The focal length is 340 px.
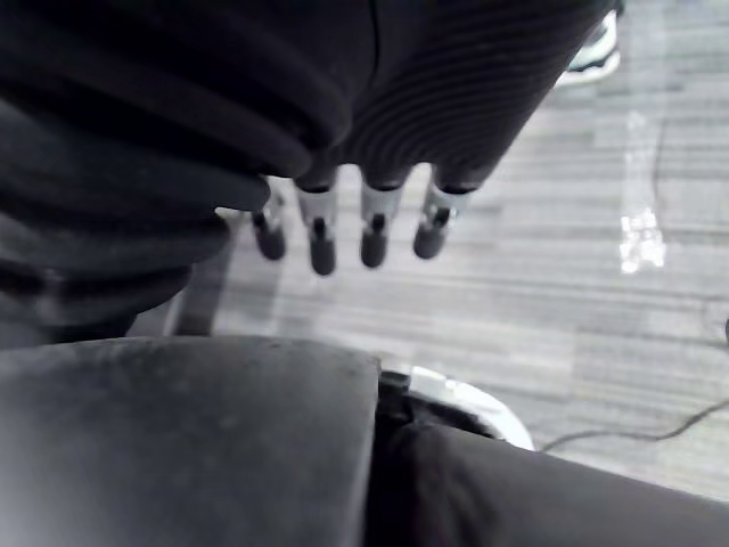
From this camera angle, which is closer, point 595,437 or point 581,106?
point 595,437

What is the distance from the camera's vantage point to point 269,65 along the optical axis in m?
0.055

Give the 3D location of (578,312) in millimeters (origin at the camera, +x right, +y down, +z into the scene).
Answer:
(333, 40, 520)

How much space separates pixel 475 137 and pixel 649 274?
564 mm

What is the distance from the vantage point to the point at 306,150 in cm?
7.9

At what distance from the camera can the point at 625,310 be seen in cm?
49.8

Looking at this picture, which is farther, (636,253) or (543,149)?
(543,149)

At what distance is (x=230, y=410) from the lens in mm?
61

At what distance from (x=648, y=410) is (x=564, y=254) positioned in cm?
24.1

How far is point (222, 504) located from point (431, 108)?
8.9 centimetres

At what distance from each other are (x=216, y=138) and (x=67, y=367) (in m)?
0.049

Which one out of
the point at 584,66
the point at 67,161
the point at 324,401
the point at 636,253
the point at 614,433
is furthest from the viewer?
the point at 584,66

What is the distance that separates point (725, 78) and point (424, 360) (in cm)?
64.1

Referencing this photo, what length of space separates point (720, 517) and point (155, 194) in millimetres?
146

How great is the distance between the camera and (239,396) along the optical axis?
6.5 cm

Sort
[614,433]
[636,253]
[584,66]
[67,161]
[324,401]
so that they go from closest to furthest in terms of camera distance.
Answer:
1. [67,161]
2. [324,401]
3. [614,433]
4. [636,253]
5. [584,66]

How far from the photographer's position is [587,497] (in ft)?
0.201

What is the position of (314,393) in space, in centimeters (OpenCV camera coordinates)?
(-0.9, 2.3, 7.3)

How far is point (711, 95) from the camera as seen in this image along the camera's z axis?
1.695 ft

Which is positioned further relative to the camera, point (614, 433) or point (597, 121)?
point (597, 121)

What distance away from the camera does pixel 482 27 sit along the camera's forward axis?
5.9cm

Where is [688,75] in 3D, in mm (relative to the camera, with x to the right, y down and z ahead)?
(527, -333, 536)

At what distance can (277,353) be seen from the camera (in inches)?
3.32
